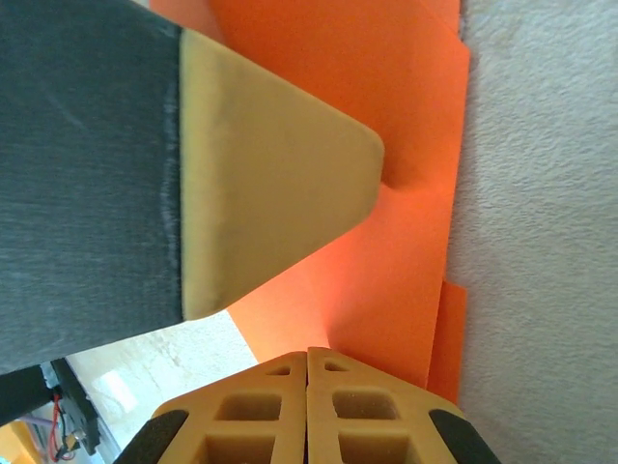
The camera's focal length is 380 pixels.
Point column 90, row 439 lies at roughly 36.2 centimeters from the camera.
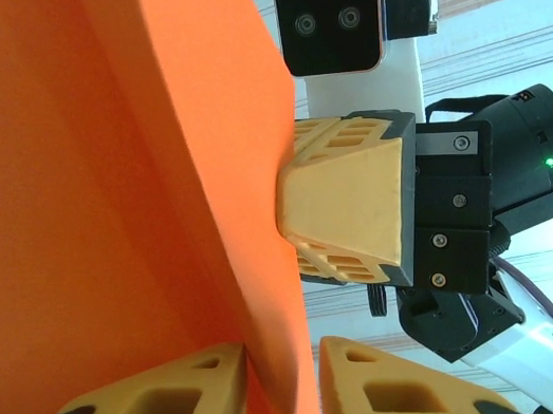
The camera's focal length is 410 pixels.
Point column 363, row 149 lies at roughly 10.4 centimeters from the camera.
